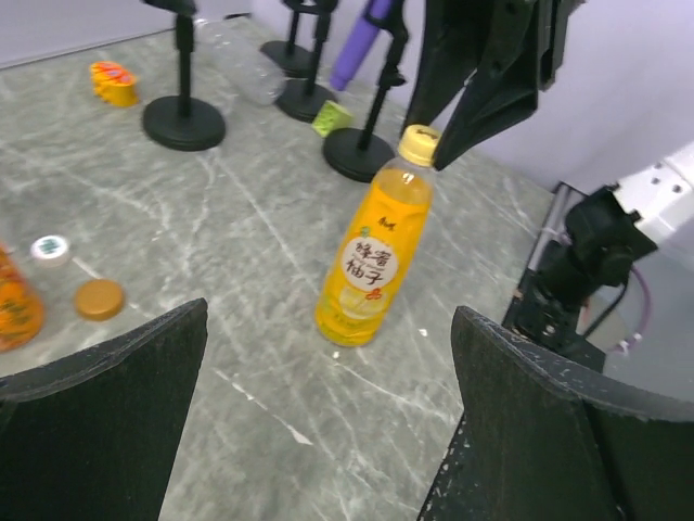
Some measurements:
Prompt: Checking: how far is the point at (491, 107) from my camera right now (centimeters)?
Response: 27.4 centimeters

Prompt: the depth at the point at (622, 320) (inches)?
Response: 22.1 inches

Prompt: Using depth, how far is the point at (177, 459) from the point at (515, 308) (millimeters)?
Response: 406 millimeters

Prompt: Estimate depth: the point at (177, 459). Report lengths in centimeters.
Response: 32.3 centimeters

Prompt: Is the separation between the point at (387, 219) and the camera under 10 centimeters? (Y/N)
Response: N

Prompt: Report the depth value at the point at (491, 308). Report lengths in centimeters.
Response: 51.5 centimeters

